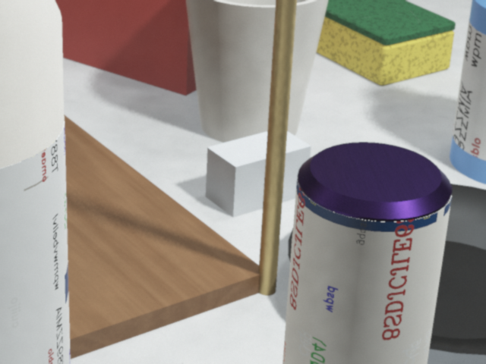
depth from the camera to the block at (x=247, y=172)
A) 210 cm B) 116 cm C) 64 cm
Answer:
C
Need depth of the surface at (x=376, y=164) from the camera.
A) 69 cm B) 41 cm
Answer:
B
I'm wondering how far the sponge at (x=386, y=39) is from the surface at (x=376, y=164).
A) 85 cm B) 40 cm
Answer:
B
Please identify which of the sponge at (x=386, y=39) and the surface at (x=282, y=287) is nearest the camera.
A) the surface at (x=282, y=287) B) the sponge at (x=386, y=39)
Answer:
A
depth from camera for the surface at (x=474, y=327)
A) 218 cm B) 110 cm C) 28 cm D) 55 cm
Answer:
D
